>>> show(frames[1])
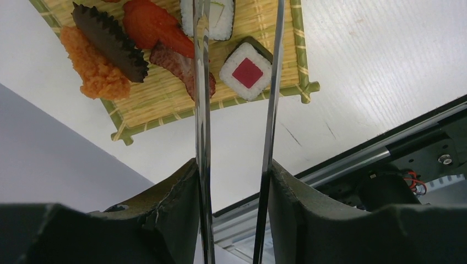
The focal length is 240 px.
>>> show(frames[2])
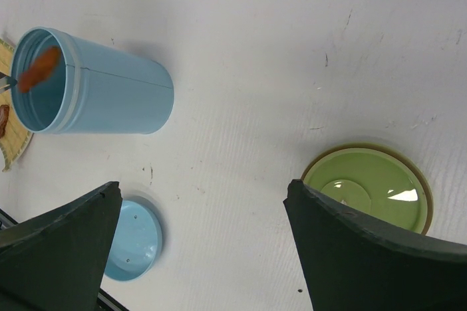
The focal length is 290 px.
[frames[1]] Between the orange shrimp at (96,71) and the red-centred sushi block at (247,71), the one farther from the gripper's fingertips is the orange shrimp.
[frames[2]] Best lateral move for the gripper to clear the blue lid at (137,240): right.
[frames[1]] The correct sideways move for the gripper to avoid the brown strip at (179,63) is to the right.
